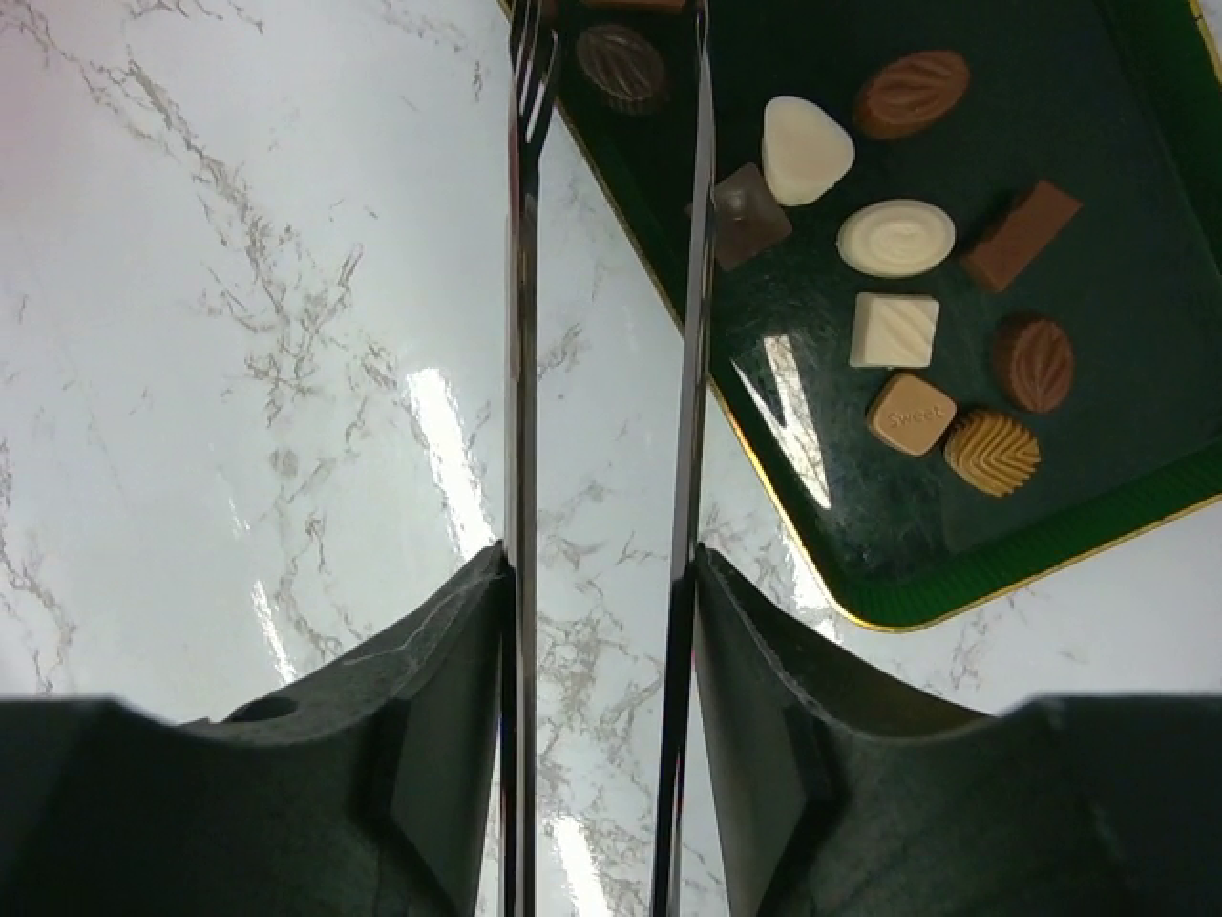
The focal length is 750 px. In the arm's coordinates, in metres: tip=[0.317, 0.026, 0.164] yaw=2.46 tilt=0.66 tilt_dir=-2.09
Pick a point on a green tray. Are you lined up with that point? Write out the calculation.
Green tray: at (1093, 96)
Spot straight below the gripper: (650, 431)
Error right in the picture ≈ 0.149 m
Error up in the picture ≈ 0.117 m
Picture right, in the arm's axes = (cos(yaw), sin(yaw)) = (cos(2.46), sin(2.46)) = (-0.777, 0.630)
Picture up, in the arm's axes = (-sin(yaw), cos(yaw)) = (-0.630, -0.777)
Move = error right · picture right + error up · picture up = 0.149 · (-0.777, 0.630) + 0.117 · (-0.630, -0.777) = (-0.189, 0.003) m
Target = tip + move = (0.317, 0.026) + (-0.189, 0.003) = (0.128, 0.029) m
Distance to move = √((-0.189)² + 0.003²) = 0.189 m
Lined up (within 0.02 m)? 0.189 ≥ 0.02, so no
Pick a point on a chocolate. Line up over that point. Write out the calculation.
Chocolate: at (1045, 211)
Spot straight below the gripper: (650, 431)
Error right in the picture ≈ 0.130 m
Error up in the picture ≈ 0.079 m
Picture right, in the arm's axes = (cos(yaw), sin(yaw)) = (cos(2.46), sin(2.46)) = (-0.777, 0.630)
Picture up, in the arm's axes = (-sin(yaw), cos(yaw)) = (-0.630, -0.777)
Move = error right · picture right + error up · picture up = 0.130 · (-0.777, 0.630) + 0.079 · (-0.630, -0.777) = (-0.151, 0.021) m
Target = tip + move = (0.317, 0.026) + (-0.151, 0.021) = (0.166, 0.047) m
Distance to move = √((-0.151)² + 0.021²) = 0.152 m
Lined up before moving (within 0.02 m)? 0.152 ≥ 0.02, so no
